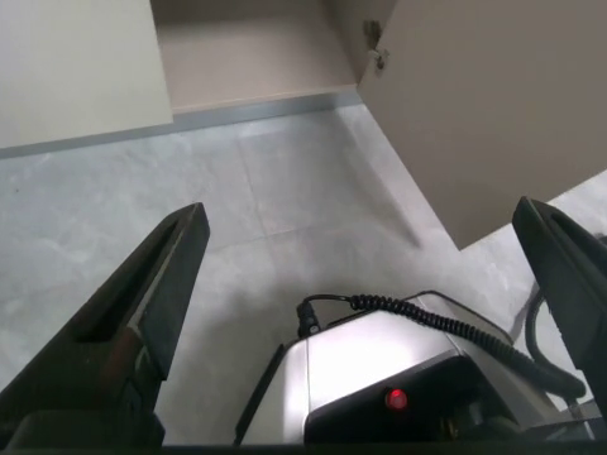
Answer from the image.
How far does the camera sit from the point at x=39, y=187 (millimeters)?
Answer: about 760 millimeters
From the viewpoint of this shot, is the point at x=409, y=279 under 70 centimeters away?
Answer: no
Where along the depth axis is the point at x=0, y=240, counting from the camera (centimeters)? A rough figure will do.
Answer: about 73 centimeters
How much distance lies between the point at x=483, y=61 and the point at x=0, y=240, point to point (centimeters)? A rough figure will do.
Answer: about 83 centimeters
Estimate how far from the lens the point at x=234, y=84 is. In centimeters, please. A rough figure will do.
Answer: about 77 centimeters
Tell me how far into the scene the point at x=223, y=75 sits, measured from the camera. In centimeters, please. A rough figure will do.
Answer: about 76 centimeters
